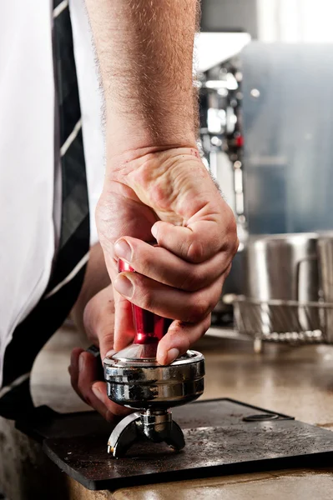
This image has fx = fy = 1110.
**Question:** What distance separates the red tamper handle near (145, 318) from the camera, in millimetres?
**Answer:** Roughly 754 millimetres.

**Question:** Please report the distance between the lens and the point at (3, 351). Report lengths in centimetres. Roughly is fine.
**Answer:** 101 centimetres or so.

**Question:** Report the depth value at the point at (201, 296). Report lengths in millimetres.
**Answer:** 748 millimetres from the camera.

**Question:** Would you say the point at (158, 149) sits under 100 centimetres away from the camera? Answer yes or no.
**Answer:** yes

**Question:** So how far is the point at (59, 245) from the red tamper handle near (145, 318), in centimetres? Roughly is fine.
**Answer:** About 34 centimetres.

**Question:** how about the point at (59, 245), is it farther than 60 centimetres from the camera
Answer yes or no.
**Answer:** yes

